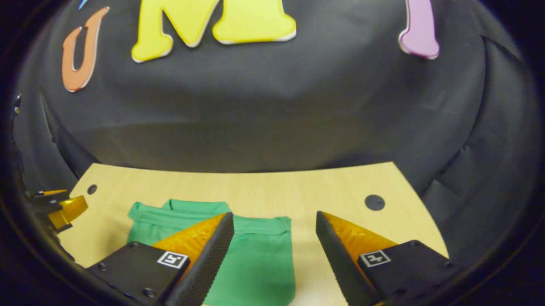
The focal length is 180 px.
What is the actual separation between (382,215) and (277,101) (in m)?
0.369

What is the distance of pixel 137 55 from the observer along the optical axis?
24.1 centimetres

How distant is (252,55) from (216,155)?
27.4cm

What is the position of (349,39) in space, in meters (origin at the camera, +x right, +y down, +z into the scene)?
(0.142, -0.232, 0.240)

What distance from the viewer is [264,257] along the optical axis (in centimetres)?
27.2

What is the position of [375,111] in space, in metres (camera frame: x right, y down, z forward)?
(0.236, -0.102, 0.349)

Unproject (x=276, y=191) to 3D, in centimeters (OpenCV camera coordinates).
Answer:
(0.9, 10.6, 41.8)

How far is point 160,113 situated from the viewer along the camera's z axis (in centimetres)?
33.5

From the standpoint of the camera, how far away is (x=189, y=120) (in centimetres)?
35.2

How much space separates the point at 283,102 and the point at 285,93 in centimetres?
2.1

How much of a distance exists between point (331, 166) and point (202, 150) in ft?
1.122

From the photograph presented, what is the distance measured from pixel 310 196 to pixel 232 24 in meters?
0.438

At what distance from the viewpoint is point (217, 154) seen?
0.424 m

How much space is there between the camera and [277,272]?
0.245m

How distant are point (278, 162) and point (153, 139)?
33.4cm

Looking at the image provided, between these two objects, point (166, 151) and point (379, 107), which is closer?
point (379, 107)

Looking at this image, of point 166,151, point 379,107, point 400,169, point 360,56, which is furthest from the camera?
point 400,169

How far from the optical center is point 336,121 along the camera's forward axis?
1.204 ft

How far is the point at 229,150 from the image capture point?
1.362 feet

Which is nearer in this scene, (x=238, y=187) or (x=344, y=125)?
(x=344, y=125)

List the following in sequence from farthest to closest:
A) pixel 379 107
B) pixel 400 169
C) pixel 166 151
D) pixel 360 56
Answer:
pixel 400 169 → pixel 166 151 → pixel 379 107 → pixel 360 56

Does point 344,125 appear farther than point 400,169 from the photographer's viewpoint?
No

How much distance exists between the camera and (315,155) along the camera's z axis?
441 mm
